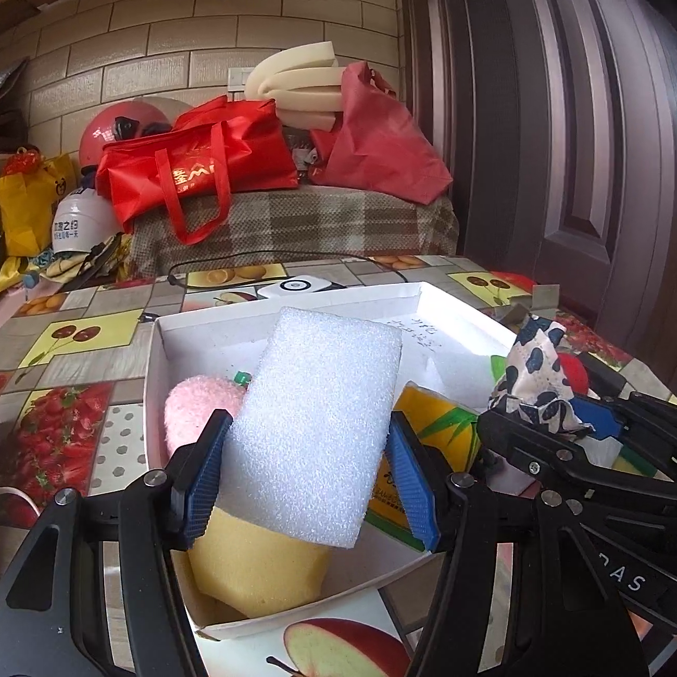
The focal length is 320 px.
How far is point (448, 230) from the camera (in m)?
0.662
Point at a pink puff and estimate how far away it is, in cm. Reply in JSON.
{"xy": [191, 403], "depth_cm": 16.7}
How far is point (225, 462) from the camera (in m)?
0.096
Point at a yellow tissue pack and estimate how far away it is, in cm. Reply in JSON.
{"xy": [263, 572], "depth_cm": 10.1}
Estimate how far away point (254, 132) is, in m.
0.515
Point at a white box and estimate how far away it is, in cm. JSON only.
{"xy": [217, 341], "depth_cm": 29.0}
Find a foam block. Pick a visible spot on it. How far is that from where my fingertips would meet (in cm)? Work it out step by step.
Where the fingertips would meet: pixel (306, 424), depth ~ 13.1 cm
Foam block: pixel (306, 438), depth ~ 10.0 cm
Ahead = object depth - fingertip depth = 10.0 - 13.1 = -3.1 cm
Right of the fingertips ~ 0.0 cm
Down from the fingertips ~ -0.3 cm
Total distance = sqrt(ahead**2 + right**2 + down**2) = sqrt((-3.1)**2 + 0.0**2 + (-0.3)**2) = 3.1 cm
